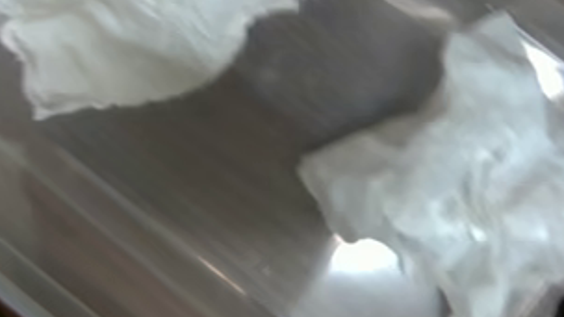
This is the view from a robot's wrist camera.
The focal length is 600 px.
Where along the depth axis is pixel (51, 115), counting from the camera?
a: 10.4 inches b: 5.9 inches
a
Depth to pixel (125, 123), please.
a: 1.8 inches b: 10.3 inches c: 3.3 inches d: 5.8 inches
b
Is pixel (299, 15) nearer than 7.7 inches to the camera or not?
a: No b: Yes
a
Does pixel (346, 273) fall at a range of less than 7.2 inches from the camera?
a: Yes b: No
b
